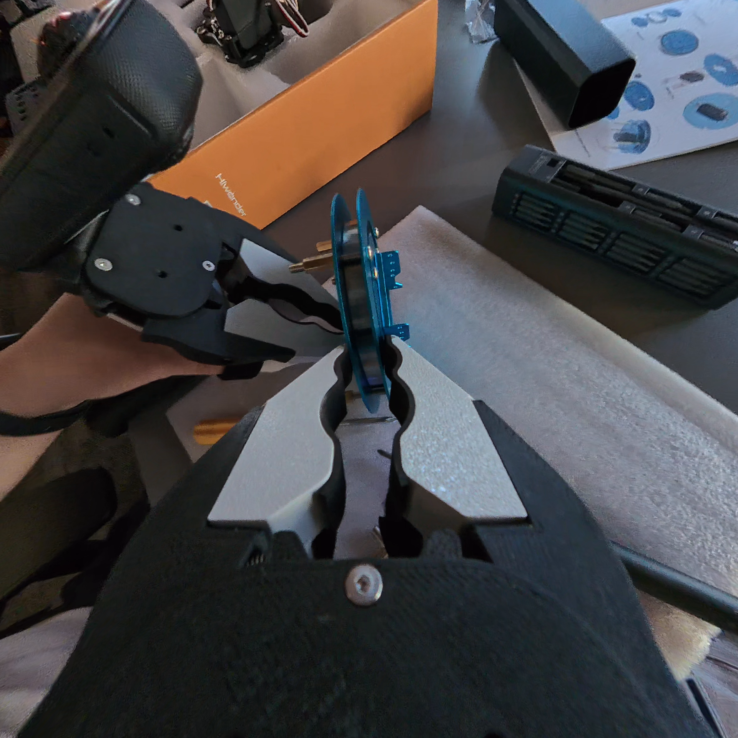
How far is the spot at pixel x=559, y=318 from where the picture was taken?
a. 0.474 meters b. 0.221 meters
b
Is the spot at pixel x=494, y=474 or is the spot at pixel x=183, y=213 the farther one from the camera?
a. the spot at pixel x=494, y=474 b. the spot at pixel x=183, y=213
b
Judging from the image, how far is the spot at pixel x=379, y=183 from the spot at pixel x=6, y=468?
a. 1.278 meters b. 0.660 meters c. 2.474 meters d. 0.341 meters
d
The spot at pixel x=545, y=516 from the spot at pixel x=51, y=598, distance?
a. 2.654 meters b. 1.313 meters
b
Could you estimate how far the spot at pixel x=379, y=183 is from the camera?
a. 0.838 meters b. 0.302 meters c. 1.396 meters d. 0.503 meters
b
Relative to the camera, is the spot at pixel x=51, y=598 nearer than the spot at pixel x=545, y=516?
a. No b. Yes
a
